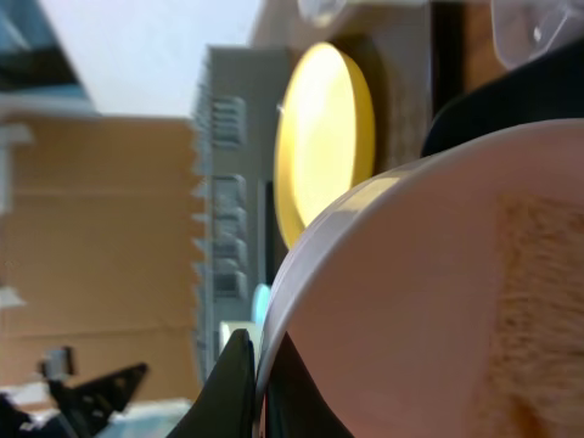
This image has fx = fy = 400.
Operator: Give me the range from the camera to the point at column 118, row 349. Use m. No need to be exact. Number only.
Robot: 1.11
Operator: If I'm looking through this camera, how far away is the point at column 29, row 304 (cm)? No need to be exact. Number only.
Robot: 105
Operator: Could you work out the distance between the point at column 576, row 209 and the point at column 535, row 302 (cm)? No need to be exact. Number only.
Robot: 3
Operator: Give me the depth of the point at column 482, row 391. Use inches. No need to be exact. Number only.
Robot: 6
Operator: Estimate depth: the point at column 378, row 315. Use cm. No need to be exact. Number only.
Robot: 13
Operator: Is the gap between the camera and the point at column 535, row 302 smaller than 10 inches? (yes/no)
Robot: yes
